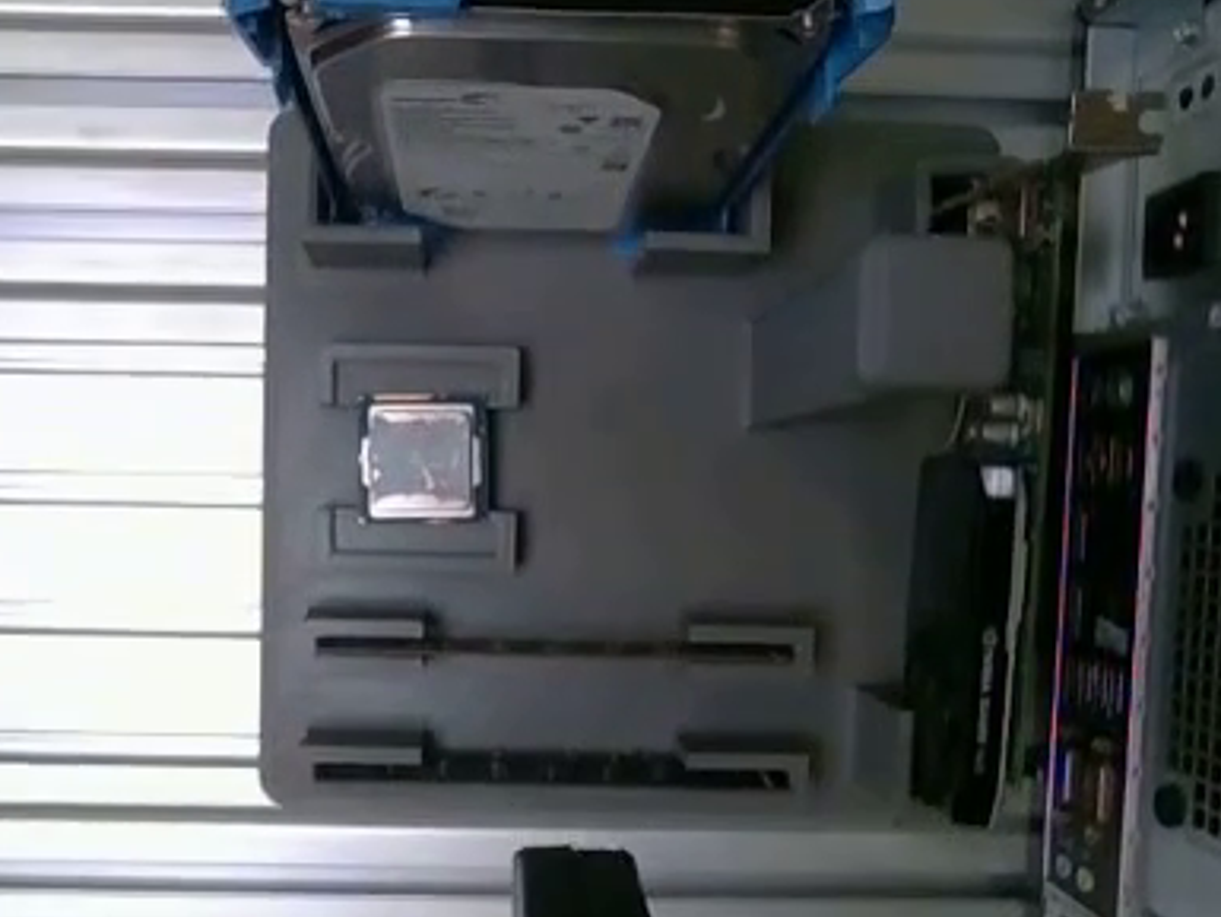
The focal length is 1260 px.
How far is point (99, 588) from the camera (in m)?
0.377
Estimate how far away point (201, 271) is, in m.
0.373
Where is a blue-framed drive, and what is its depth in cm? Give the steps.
Position in the image: (531, 80)
Edge pixels: (254, 52), (843, 84)
Apparent size = sqrt((843 - 254)^2 + (84 - 52)^2) = 590 px
True size ≈ 11.3 cm
Depth = focal length * true size / apparent size = 1260 * 11.3 / 590 = 24.1 cm
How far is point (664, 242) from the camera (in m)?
0.331
